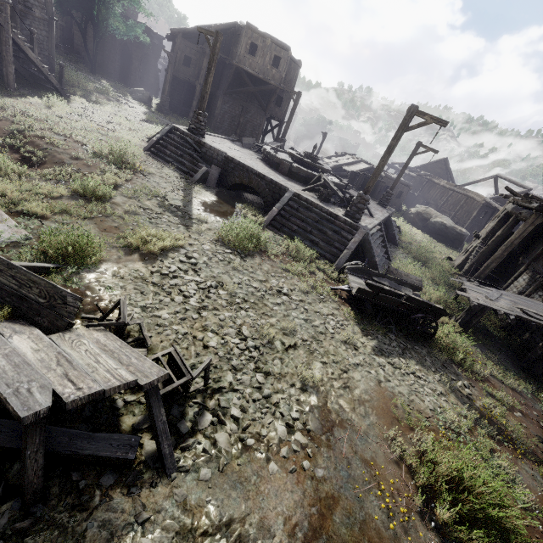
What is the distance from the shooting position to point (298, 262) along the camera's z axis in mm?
9766

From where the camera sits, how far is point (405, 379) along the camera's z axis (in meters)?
6.75

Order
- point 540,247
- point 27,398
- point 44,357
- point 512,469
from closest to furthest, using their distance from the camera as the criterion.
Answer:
point 27,398 → point 44,357 → point 512,469 → point 540,247

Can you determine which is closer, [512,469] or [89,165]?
[512,469]

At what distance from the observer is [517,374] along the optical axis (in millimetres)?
9250

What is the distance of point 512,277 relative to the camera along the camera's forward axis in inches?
604

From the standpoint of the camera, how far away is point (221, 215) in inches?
434

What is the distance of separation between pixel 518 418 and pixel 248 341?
7.61 meters

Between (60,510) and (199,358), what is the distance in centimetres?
249

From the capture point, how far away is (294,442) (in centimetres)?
432

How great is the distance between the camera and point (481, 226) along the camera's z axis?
33375mm

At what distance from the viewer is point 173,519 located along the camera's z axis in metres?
3.05

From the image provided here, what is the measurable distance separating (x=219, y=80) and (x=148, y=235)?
1138 inches

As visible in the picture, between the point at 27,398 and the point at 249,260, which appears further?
the point at 249,260

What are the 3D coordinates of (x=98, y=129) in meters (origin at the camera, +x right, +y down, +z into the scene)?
(-9.22, -7.59, 14.49)

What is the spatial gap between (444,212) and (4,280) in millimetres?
42131

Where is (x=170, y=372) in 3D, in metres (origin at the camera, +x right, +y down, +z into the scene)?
(-1.47, 1.47, 3.93)

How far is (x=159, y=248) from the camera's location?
718 cm

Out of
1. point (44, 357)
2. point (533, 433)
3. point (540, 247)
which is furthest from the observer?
point (540, 247)

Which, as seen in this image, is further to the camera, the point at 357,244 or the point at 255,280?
the point at 357,244

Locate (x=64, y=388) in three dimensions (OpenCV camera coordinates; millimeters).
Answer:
(-2170, 1225, 2852)

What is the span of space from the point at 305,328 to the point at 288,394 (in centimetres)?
208

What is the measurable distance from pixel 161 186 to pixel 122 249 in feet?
17.4
